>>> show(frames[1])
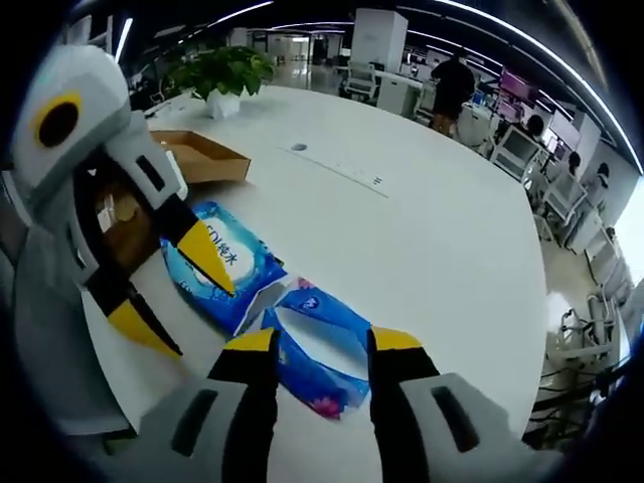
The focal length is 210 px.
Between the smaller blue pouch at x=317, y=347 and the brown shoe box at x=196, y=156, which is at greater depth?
The brown shoe box is deeper.
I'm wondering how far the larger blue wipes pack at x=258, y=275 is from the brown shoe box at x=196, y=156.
That's roughly 37.0 cm.
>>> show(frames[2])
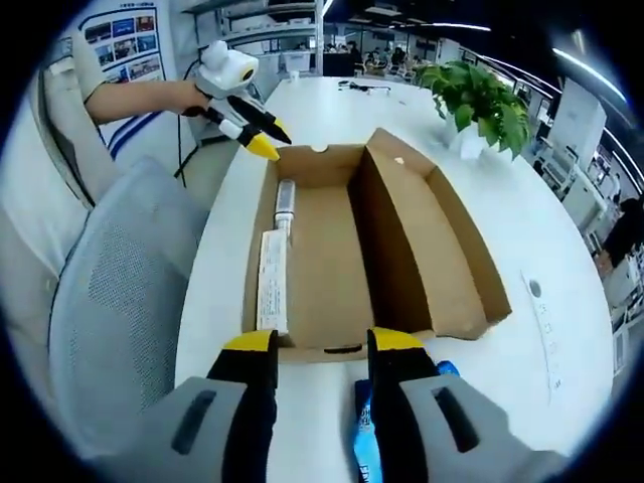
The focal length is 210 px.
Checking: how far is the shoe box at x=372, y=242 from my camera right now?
The depth is 29.1 cm.
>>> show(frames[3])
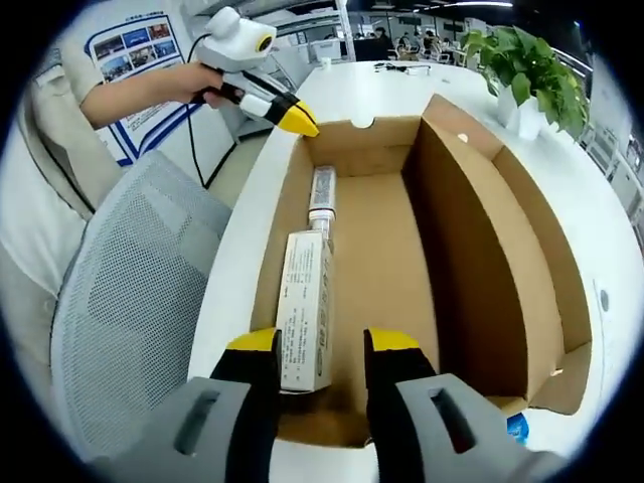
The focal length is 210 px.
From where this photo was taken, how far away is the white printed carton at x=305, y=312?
Close to 12.5 cm.
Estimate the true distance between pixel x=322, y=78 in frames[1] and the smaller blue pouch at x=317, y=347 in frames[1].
548.6 cm or so.
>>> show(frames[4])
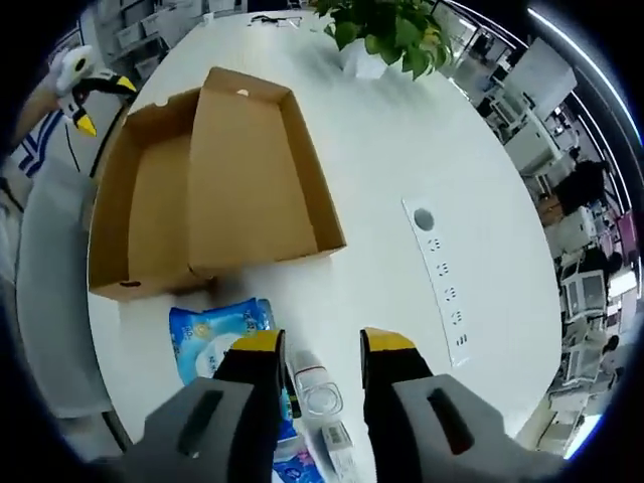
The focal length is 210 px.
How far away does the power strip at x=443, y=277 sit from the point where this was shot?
29.1 cm or so.
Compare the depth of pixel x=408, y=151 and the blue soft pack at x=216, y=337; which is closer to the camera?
The blue soft pack at x=216, y=337 is nearer.
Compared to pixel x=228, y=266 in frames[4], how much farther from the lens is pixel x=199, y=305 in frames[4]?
About 4.8 cm.
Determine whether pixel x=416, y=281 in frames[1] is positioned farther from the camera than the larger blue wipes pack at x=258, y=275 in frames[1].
yep
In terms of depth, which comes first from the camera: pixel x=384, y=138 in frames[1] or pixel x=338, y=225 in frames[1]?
The nearer one is pixel x=338, y=225 in frames[1].
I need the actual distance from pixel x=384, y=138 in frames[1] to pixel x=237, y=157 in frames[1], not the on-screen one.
It's about 43.5 cm.
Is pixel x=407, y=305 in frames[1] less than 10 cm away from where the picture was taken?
nope
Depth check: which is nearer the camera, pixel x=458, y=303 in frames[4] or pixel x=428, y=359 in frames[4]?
Pixel x=428, y=359 in frames[4] is closer to the camera.
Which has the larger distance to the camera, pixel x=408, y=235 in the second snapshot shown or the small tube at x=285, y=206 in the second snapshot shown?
The small tube at x=285, y=206 in the second snapshot shown is deeper.
